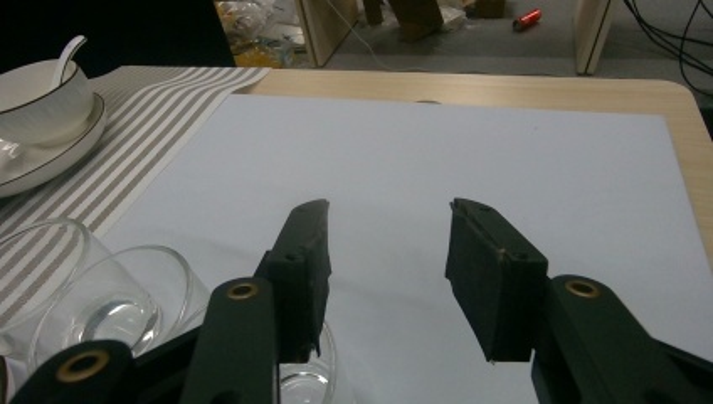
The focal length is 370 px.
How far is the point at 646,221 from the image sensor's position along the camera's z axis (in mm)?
248

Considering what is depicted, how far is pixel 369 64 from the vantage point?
1.837 metres

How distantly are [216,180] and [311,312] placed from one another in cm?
30.1

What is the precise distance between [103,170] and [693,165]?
0.554 meters

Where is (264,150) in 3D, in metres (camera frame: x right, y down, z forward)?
(-0.092, -0.052, 0.367)

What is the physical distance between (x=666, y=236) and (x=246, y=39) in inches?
90.70

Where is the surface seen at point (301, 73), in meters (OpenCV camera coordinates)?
(-0.076, -0.180, 0.508)

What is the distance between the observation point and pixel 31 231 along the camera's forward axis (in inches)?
8.50

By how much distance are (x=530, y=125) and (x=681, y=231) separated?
139 mm

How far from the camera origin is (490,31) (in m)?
1.881

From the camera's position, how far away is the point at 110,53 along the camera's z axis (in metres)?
1.108

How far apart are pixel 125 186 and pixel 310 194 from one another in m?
0.199

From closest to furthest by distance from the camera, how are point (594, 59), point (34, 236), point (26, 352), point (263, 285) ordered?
point (263, 285), point (26, 352), point (34, 236), point (594, 59)

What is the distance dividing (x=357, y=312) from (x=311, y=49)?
180.6cm

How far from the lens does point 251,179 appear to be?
34.2cm

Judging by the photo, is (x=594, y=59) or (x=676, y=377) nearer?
(x=676, y=377)

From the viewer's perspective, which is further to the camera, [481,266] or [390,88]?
[390,88]

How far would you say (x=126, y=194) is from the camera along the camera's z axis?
1.166 ft

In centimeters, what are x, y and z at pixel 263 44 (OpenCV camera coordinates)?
(-52.4, -88.9, 205.0)

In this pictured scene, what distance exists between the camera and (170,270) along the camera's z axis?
0.190 m

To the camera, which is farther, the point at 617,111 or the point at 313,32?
the point at 313,32

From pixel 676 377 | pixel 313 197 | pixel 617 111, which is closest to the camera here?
pixel 676 377

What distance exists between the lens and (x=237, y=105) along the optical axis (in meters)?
0.434
